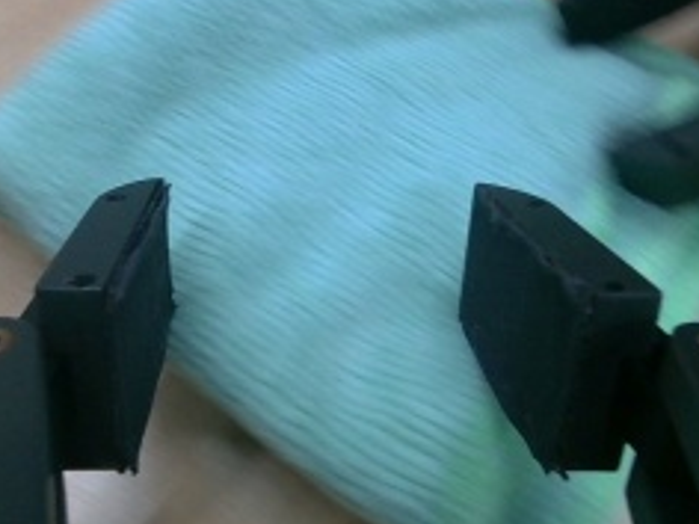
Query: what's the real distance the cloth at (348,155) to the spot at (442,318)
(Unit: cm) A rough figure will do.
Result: 3cm.
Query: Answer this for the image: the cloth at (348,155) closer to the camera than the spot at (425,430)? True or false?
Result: False.
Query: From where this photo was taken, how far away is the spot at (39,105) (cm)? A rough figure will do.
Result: 10cm.
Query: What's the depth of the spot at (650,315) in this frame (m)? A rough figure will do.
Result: 0.07m.
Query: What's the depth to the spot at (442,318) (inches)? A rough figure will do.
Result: 4in.
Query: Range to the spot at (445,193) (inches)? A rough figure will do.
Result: 5in.
